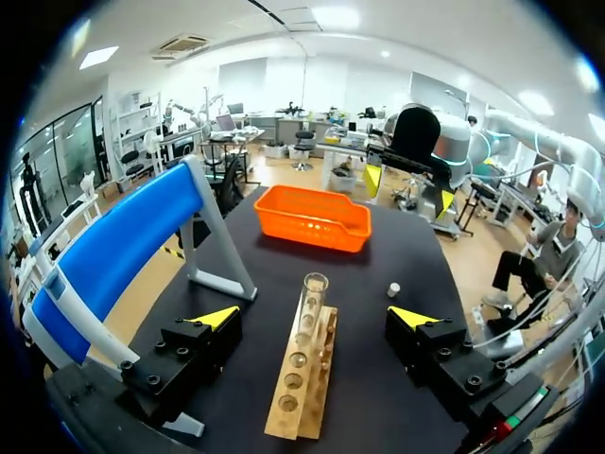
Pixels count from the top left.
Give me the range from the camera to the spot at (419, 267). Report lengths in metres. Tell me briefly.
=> The distance from the camera to the spot at (419, 267) is 0.48 m.
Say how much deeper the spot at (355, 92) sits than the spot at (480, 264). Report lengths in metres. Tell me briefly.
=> With the spot at (480, 264) set to zero depth, the spot at (355, 92) sits at 2.21 m.
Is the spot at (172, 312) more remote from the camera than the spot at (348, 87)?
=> No
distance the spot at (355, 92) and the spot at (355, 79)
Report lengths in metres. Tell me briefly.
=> The real-world distance between the spot at (355, 92) and the spot at (355, 79) is approximately 0.34 m.
